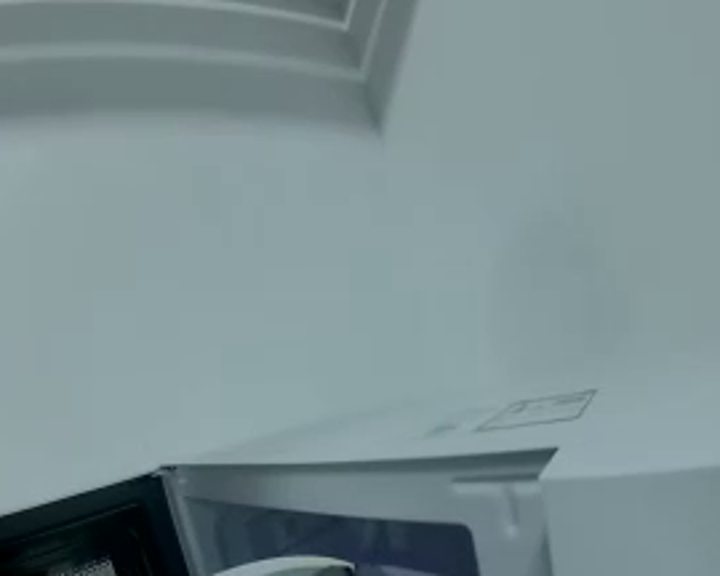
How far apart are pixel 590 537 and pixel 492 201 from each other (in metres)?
0.671

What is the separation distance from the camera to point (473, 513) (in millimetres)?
137

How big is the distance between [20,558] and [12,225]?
0.475 metres

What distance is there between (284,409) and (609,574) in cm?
56.9

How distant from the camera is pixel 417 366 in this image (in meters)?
0.769

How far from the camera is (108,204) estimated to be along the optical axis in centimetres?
56.7

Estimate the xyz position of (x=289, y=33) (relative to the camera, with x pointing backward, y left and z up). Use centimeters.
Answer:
(-89.4, 15.9, 60.2)

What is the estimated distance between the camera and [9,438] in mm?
393

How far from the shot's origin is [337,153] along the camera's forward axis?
840mm

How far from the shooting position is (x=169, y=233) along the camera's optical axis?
605 mm

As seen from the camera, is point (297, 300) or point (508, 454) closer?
point (508, 454)

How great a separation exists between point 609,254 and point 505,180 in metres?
0.219

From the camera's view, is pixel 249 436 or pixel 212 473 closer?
pixel 212 473

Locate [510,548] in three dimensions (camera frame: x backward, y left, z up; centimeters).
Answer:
(-12.5, -5.8, -9.5)

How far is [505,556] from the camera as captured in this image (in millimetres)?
126

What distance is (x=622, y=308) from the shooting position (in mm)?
526

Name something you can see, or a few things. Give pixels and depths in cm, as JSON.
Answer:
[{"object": "microwave", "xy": [668, 497], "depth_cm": 7.6}]

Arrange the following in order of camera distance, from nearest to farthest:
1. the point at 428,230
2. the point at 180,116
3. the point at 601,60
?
the point at 601,60
the point at 180,116
the point at 428,230
